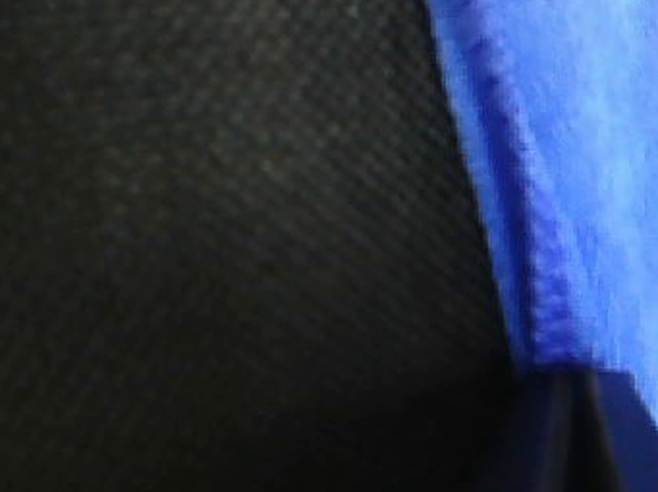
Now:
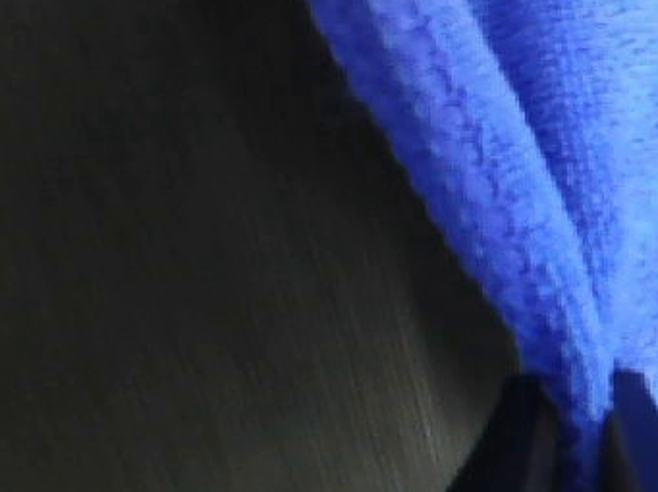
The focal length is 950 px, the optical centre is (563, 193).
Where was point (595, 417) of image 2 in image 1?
on the gripper
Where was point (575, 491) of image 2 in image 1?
on the gripper
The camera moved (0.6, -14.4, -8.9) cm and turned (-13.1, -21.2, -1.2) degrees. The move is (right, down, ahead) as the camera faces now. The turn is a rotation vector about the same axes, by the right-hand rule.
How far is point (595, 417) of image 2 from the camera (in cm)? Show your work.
Same point in image 1: it moves with the camera, so can't triangulate
Estimated depth ≈ 10.5 cm
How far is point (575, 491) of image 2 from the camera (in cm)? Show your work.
Same point in image 1: it moves with the camera, so can't triangulate
Estimated depth ≈ 10.6 cm
